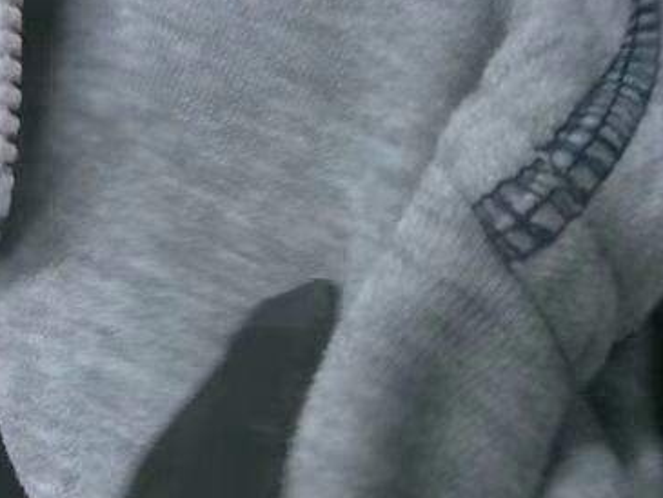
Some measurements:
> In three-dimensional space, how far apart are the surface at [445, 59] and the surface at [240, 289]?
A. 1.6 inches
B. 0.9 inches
A
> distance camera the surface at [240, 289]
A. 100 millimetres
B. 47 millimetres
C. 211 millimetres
A
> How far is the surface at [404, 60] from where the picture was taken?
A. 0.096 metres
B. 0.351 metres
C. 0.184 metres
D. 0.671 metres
A
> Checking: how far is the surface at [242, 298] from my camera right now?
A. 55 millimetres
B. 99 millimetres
B
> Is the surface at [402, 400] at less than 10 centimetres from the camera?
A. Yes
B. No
A
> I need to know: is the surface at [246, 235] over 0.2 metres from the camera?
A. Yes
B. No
B
